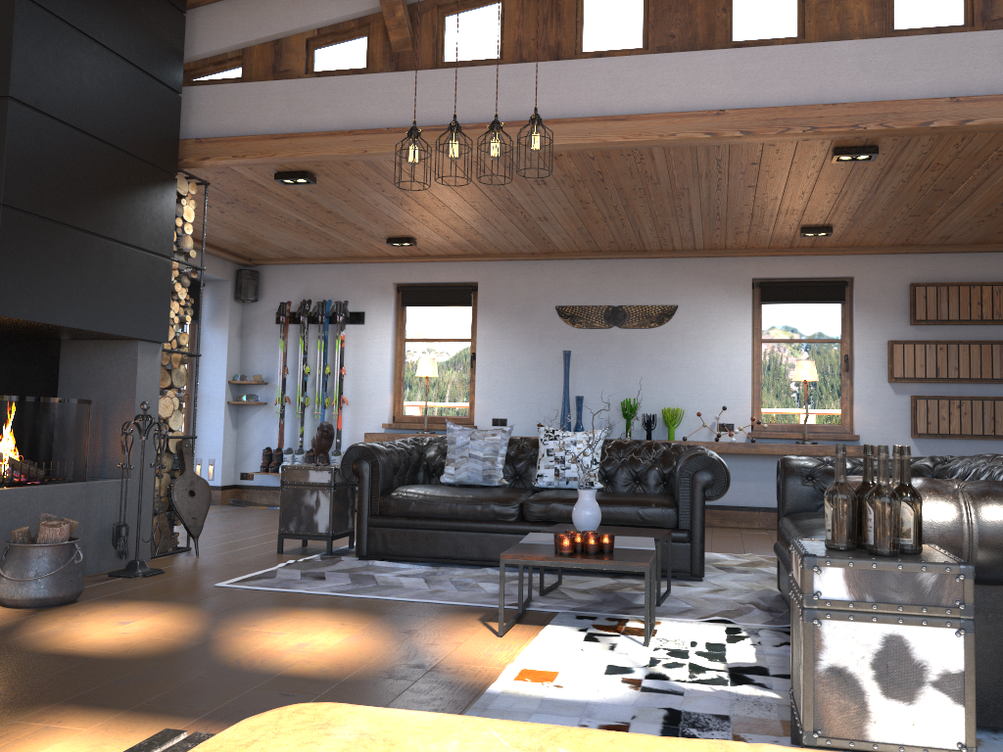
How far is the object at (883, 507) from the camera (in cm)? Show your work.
Edges: (882, 445), (882, 556)
Actual size ≈ 29.2 cm
Apparent size = 556 − 445 = 111 px
Focal length ≈ 870 px
Distance = focal length × actual size ÷ apparent size = 870 × 29.2 ÷ 111 = 228.9 cm
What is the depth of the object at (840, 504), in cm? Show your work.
Edges: (840, 444), (840, 550)
Actual size ≈ 29.0 cm
Apparent size = 550 − 444 = 106 px
Distance = focal length × actual size ÷ apparent size = 870 × 29.0 ÷ 106 = 238.0 cm
